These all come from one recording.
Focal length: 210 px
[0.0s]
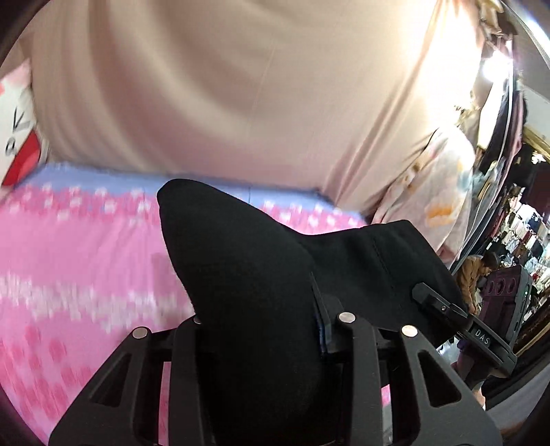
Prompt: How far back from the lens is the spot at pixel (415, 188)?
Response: By my estimate, the spot at pixel (415, 188) is 636 mm from the camera.

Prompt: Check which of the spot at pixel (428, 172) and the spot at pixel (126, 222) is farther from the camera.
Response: Of the spot at pixel (428, 172) and the spot at pixel (126, 222), the more remote from the camera is the spot at pixel (428, 172).

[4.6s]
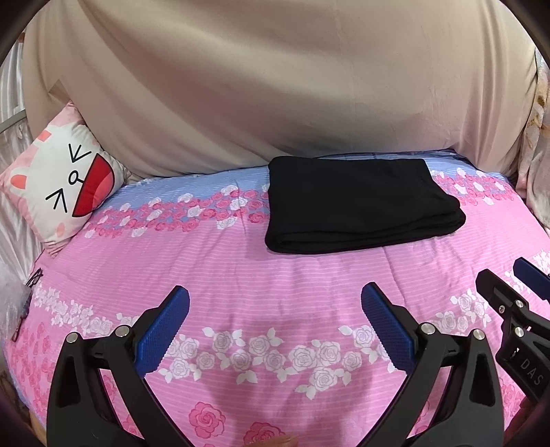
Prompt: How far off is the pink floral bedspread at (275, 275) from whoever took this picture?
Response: Looking through the camera, the pink floral bedspread at (275, 275) is about 251 mm away.

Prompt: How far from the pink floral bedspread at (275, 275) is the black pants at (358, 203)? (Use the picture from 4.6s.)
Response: The actual distance between the black pants at (358, 203) and the pink floral bedspread at (275, 275) is close to 152 mm.

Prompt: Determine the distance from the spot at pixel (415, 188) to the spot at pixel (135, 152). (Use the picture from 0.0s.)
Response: The Euclidean distance from the spot at pixel (415, 188) to the spot at pixel (135, 152) measures 894 mm.

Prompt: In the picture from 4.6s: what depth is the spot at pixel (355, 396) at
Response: Measured from the camera, the spot at pixel (355, 396) is 128 mm away.

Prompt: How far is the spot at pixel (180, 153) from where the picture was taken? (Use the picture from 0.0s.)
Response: Measured from the camera, the spot at pixel (180, 153) is 475 mm away.

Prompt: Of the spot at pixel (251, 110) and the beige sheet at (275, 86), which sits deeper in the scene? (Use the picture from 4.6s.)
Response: Between the spot at pixel (251, 110) and the beige sheet at (275, 86), the one lying at greater depth is the spot at pixel (251, 110).

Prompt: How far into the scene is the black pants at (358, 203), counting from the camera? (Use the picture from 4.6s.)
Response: The distance from the camera to the black pants at (358, 203) is 283 mm.

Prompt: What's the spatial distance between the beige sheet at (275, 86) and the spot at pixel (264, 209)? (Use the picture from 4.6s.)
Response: The distance from the beige sheet at (275, 86) to the spot at pixel (264, 209) is 214 mm.

